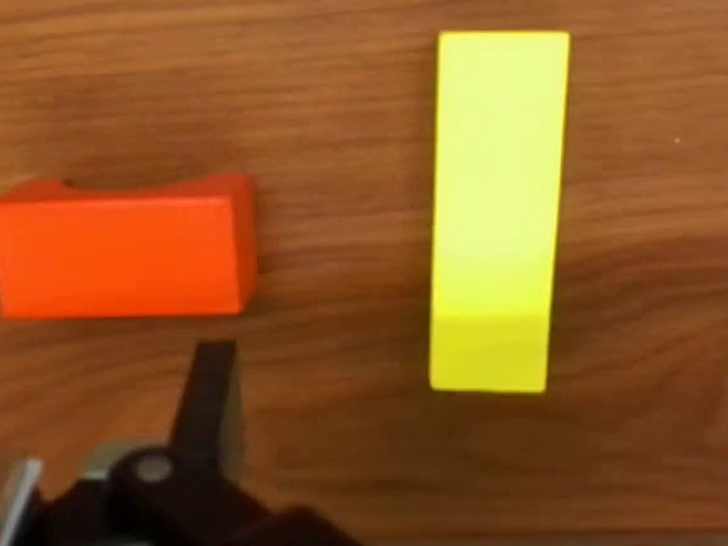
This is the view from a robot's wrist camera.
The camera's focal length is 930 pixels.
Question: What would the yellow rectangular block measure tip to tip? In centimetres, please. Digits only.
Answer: 9.0

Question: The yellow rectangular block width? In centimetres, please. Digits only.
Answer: 3.0

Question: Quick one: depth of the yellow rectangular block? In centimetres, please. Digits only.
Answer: 21.9

